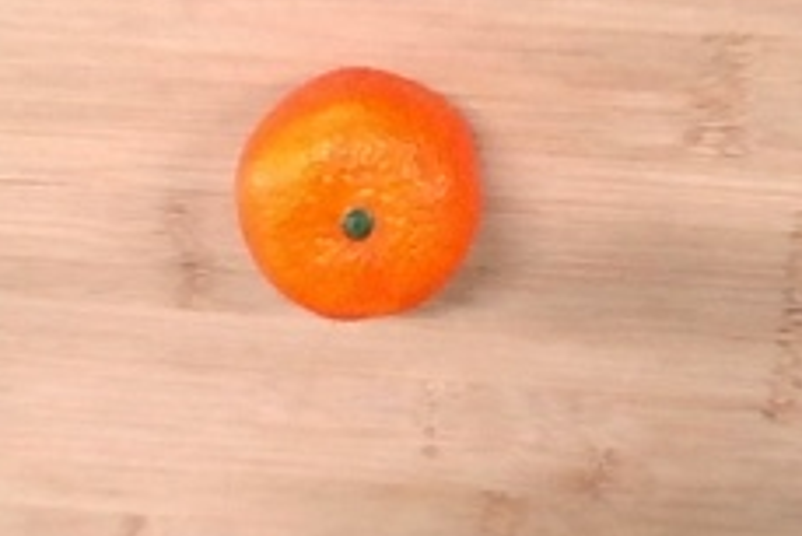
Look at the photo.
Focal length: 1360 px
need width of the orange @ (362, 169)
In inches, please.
2.6 inches
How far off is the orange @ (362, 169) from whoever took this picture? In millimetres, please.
353 millimetres
